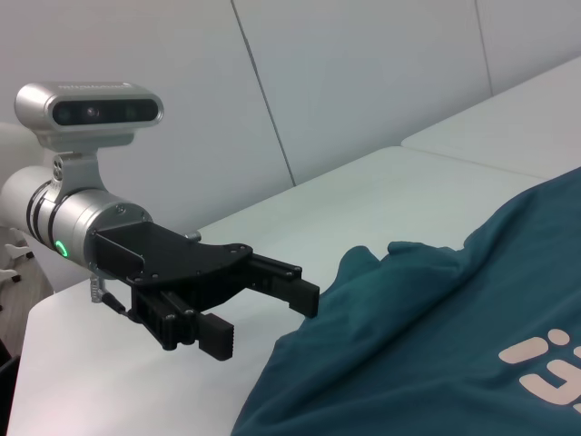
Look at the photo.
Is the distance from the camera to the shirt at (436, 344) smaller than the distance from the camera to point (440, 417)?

no

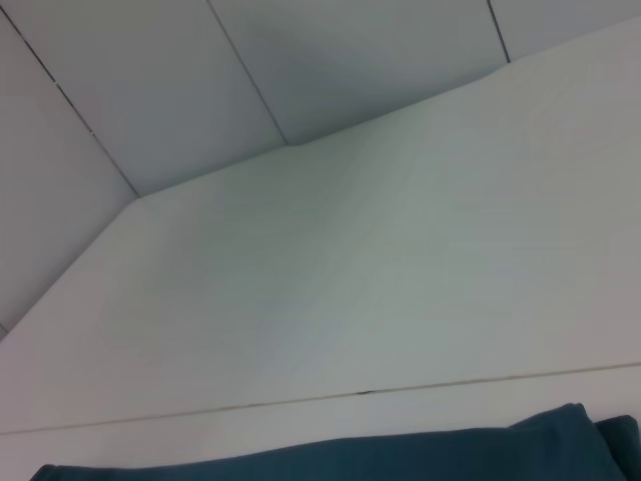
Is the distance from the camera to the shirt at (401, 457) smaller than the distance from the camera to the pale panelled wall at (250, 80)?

yes

